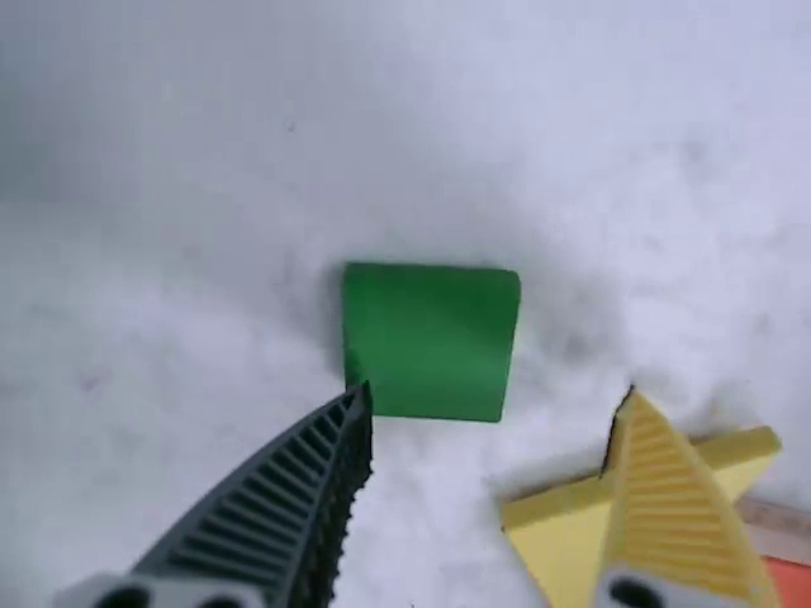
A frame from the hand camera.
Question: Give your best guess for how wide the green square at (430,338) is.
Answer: roughly 3.6cm

